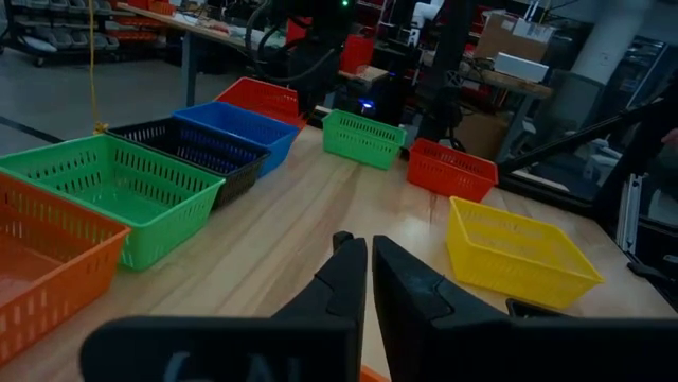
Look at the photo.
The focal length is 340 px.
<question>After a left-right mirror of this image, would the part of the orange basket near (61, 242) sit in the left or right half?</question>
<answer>right</answer>
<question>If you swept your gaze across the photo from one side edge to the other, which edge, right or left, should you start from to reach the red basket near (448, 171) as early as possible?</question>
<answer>right</answer>
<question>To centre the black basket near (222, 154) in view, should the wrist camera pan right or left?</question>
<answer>left</answer>
